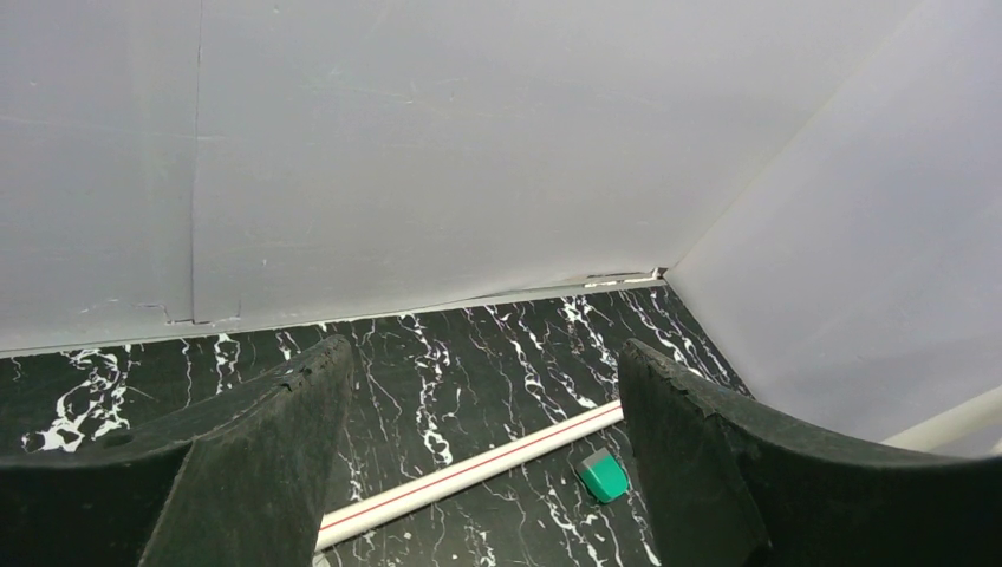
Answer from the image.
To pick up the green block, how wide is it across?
45 mm
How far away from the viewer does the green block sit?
573 mm
